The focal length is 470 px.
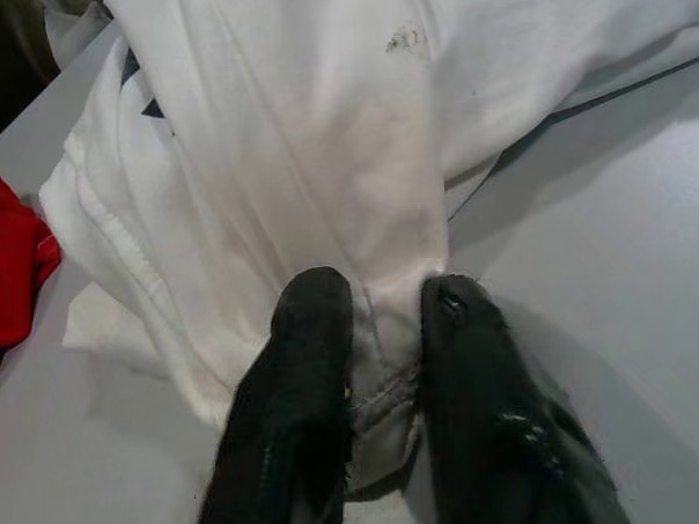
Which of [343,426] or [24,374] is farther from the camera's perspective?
[24,374]

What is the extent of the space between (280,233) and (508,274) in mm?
50

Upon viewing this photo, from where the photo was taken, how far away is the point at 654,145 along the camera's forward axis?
0.334ft

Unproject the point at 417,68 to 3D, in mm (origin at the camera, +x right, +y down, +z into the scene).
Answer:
(15, -42, 103)

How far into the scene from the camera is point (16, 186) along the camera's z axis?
34.2 cm

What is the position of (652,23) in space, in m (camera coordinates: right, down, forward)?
(0.068, -0.053, 0.105)

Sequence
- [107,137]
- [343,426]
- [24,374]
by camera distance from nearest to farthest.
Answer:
[343,426], [107,137], [24,374]

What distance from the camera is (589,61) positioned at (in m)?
0.106

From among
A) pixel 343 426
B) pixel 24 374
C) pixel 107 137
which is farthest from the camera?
pixel 24 374

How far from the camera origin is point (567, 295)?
0.311 feet

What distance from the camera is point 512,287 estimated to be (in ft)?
0.325

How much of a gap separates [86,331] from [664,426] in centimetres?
16.9

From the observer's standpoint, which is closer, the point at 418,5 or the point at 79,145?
the point at 418,5

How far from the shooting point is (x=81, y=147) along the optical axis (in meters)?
0.155

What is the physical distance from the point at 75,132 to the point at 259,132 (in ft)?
0.317

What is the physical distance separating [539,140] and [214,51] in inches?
3.11

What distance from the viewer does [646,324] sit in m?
0.086

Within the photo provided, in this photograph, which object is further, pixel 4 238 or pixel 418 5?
pixel 4 238

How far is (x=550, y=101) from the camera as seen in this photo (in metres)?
0.109

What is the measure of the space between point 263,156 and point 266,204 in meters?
0.010

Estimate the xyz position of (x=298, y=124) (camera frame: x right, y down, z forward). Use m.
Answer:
(-0.011, -0.029, 0.098)

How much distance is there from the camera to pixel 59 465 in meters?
0.155

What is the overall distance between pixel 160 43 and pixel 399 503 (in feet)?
0.380
